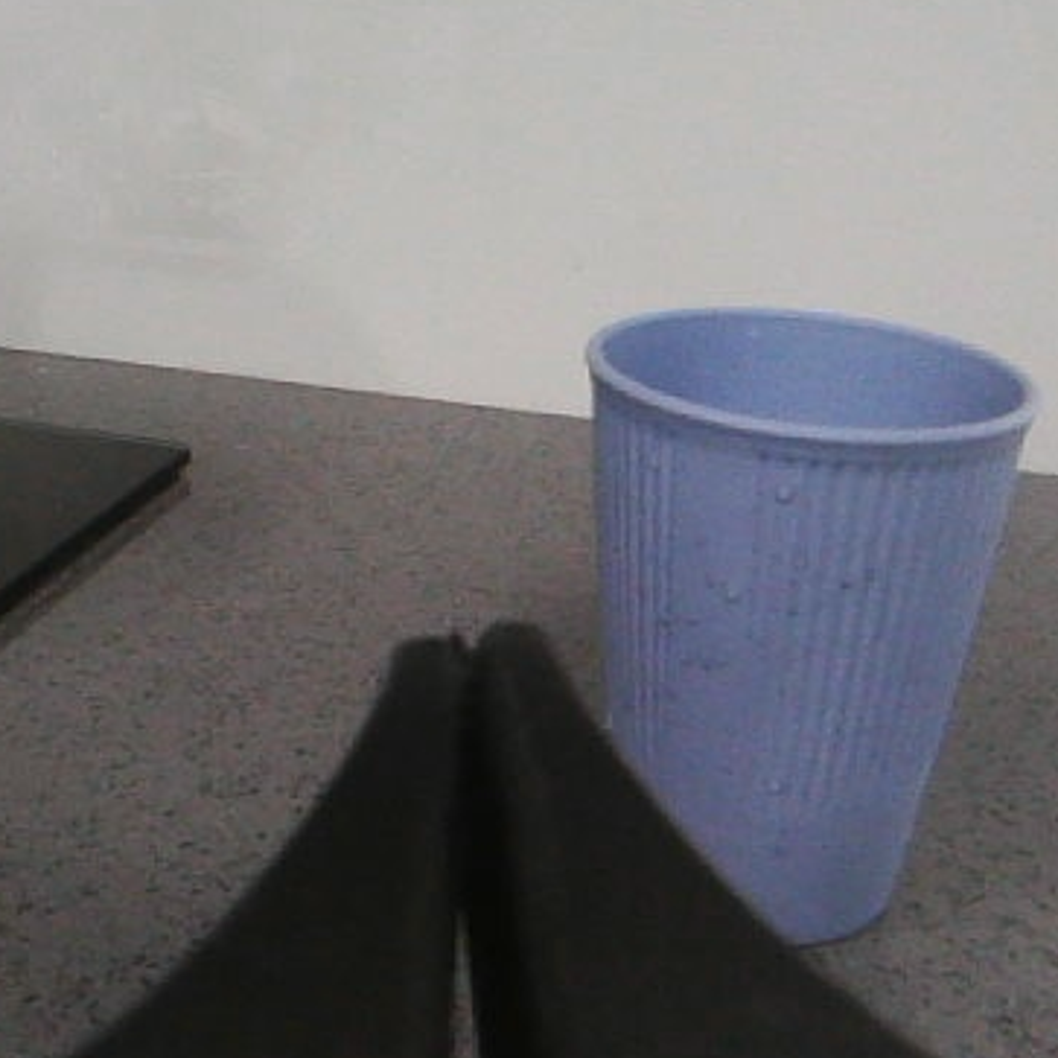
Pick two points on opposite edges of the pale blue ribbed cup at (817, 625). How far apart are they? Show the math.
True size ≈ 6.7 cm
Edges: (600, 568), (964, 664)
Size in the image = sqrt((964 - 600)^2 + (664 - 568)^2) = 376 px
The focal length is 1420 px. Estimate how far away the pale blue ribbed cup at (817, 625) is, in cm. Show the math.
Depth = focal length * true size / size in the image = 1420 * 6.7 / 376 = 25.3 cm
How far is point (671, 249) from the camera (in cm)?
54.7
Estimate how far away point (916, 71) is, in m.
0.512
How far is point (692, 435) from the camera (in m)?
0.240
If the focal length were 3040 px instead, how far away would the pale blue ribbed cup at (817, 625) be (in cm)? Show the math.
Depth = focal length * true size / size in the image = 3040 * 6.7 / 376 = 54.2 cm
